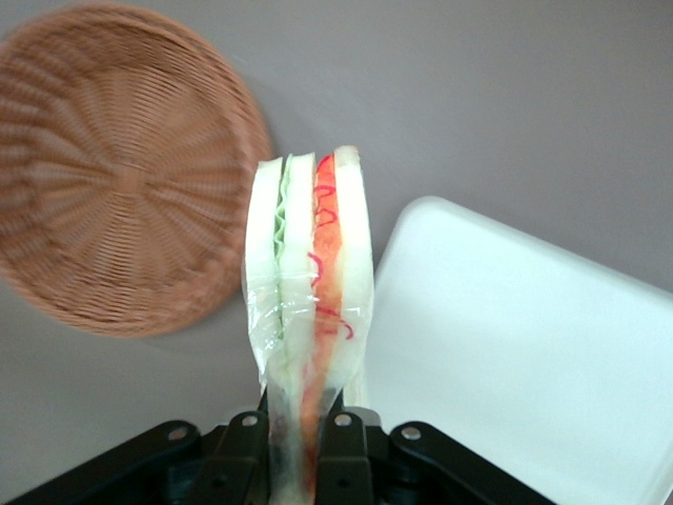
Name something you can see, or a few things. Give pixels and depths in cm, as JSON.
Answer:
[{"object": "woven basket", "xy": [116, 210], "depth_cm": 40.8}, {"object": "sandwich", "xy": [308, 274], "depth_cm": 14.7}, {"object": "cream tray", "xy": [525, 347], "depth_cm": 42.5}]

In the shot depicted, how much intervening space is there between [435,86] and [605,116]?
0.168 m

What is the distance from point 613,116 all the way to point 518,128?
92mm

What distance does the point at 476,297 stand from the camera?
420mm

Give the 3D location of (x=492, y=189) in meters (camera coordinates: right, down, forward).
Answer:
(0.154, -0.068, 0.408)

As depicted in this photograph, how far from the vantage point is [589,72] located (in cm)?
39.1

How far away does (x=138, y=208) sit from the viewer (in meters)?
0.407

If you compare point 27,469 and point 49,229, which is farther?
point 27,469

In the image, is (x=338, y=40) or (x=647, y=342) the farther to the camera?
(x=647, y=342)

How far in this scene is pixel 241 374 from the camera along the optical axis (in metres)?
0.441

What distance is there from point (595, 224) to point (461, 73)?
20.3 cm

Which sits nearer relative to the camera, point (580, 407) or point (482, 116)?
point (482, 116)

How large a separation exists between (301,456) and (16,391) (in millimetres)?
484

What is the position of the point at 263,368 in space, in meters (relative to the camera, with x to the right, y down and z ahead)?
(-0.027, 0.039, 0.145)

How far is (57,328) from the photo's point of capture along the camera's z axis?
44.2cm

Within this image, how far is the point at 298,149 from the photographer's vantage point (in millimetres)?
409

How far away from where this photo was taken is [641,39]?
386mm

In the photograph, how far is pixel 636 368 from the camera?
42.3 cm
